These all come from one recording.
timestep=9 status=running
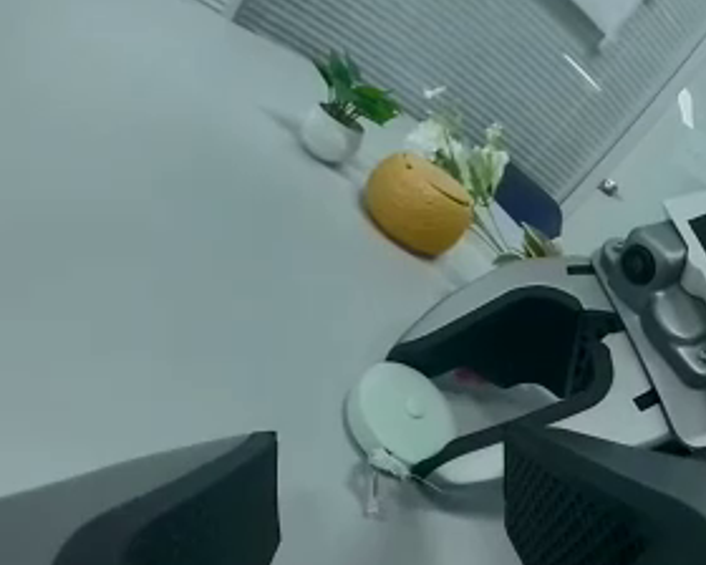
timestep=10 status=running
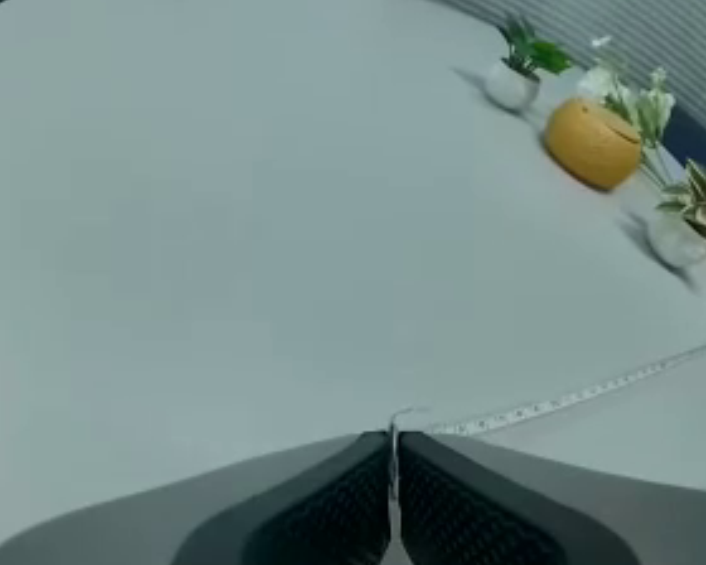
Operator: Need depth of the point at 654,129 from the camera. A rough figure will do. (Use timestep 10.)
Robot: 39 cm
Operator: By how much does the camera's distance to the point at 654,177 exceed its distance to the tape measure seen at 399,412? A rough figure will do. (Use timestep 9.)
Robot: 135 cm
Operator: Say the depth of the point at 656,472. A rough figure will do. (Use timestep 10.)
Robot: 15 cm
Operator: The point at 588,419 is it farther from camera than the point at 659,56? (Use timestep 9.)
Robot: No
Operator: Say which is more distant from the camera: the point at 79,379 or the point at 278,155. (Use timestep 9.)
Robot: The point at 278,155
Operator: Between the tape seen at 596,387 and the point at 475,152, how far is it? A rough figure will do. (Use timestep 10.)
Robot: 20 cm
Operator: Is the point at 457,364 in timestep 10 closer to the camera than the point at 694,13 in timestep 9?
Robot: Yes
